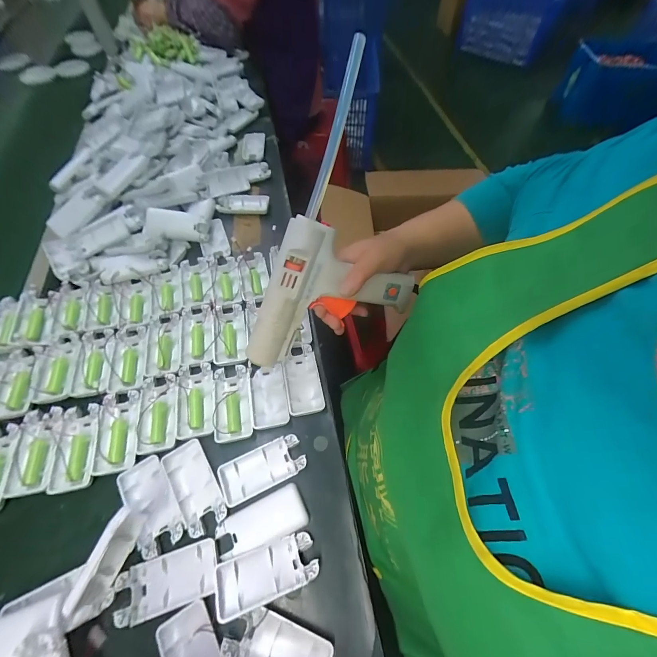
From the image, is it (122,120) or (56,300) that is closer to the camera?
(56,300)

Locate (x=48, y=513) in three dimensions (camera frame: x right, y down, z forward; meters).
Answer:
(-0.303, 0.200, 0.338)

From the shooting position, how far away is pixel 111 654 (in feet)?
0.930

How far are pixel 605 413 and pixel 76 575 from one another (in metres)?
0.463

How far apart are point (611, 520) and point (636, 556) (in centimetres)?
1.4

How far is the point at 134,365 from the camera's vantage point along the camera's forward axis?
42.3 cm

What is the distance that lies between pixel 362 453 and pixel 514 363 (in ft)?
0.668

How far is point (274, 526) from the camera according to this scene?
330 mm

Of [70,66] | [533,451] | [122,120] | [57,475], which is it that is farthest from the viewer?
[70,66]

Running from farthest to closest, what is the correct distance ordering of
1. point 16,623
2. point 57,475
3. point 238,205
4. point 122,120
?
1. point 122,120
2. point 238,205
3. point 57,475
4. point 16,623

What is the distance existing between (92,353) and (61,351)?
0.053 meters

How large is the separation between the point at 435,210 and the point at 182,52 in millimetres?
984

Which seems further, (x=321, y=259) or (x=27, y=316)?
(x=27, y=316)

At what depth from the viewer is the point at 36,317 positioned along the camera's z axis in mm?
465

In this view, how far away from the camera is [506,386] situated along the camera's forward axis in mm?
205

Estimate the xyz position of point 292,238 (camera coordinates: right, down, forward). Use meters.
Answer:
(-0.036, -0.091, 0.316)

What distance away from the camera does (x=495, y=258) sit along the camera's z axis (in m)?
0.242

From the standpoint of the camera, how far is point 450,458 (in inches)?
8.28

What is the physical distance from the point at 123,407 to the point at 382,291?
357mm

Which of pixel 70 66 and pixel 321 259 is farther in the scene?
pixel 70 66

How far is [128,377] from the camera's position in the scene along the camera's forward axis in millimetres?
412

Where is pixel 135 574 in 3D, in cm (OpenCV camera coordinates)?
(-19.1, 24.4, 31.0)

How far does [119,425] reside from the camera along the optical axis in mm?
381
